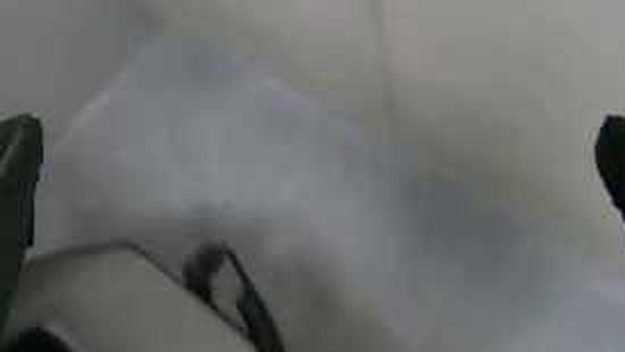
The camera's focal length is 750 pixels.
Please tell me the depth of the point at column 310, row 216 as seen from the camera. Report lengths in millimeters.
roughly 891mm

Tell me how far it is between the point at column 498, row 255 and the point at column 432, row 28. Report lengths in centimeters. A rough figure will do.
roughly 38cm

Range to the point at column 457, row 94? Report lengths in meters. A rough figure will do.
roughly 0.52m

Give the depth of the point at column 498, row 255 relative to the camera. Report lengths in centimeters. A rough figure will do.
roughly 79cm

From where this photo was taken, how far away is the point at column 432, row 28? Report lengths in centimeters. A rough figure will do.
roughly 48cm

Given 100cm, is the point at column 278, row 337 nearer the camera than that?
yes

